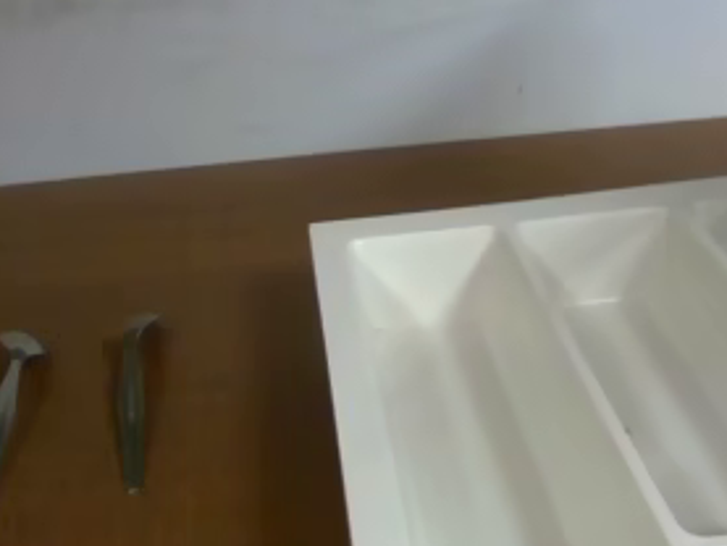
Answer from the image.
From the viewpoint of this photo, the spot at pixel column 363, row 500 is 268 millimetres away.
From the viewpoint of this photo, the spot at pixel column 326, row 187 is 570 millimetres away.
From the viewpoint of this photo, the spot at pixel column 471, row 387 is 391 millimetres away.
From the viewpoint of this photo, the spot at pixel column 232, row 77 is 587 millimetres away.
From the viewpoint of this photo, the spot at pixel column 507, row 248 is 407 millimetres away.
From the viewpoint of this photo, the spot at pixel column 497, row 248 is 410 millimetres away.
